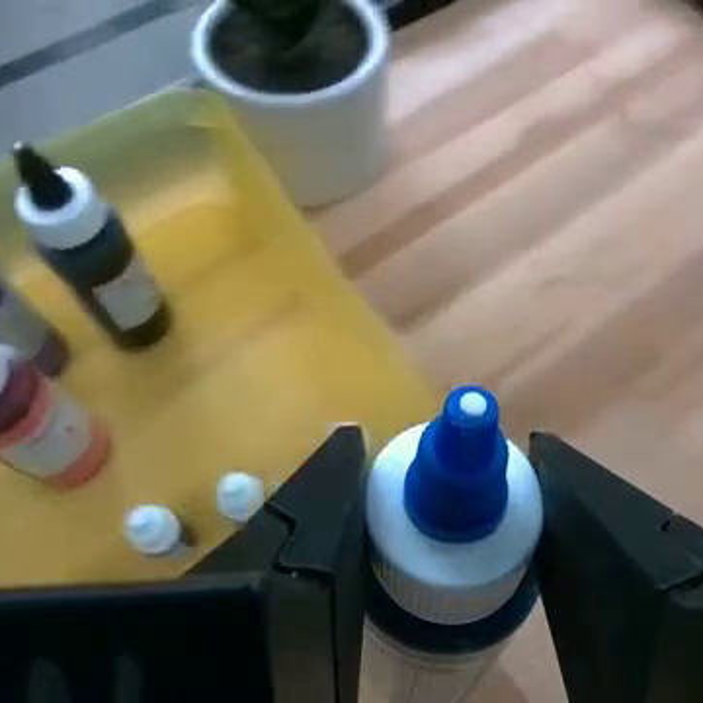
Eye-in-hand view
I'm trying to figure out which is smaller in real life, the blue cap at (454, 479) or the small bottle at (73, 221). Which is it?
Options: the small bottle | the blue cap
the blue cap
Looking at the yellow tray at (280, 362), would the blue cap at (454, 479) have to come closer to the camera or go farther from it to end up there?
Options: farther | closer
farther
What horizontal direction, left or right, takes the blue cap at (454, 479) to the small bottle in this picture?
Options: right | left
left
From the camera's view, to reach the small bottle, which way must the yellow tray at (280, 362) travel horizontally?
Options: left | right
left
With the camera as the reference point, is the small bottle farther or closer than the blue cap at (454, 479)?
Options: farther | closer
farther
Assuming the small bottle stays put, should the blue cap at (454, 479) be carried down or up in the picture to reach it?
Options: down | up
up
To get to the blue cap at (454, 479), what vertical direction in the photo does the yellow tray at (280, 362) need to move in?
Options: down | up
down
